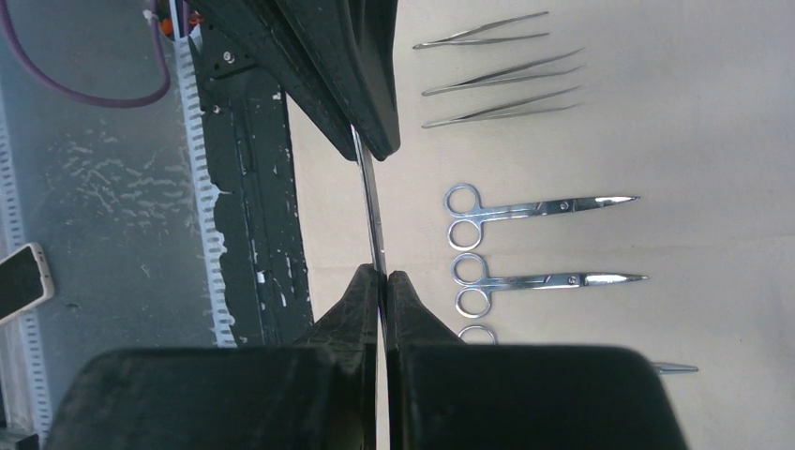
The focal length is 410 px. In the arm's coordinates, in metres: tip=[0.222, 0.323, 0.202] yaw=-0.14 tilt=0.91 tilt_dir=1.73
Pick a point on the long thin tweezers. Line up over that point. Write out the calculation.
Long thin tweezers: pixel (451, 41)
Going straight down, the gripper lands at: (471, 248)
Offset right in the image ~ -0.014 m
Offset up in the image ~ 0.161 m
Image right, in the arm's axes = (cos(yaw), sin(yaw)) = (cos(-0.14), sin(-0.14)) = (0.990, -0.140)
Image up, in the arm's axes = (-sin(yaw), cos(yaw)) = (0.140, 0.990)
Move = offset right * image right + offset up * image up = -0.014 * (0.990, -0.140) + 0.161 * (0.140, 0.990) = (0.009, 0.161) m
Goal = tip + move = (0.222, 0.323) + (0.009, 0.161) = (0.231, 0.484) m
Distance to move = sqrt(0.009**2 + 0.161**2) = 0.161 m
Lined up before moving (within 0.02 m)? 0.161 >= 0.02, so no
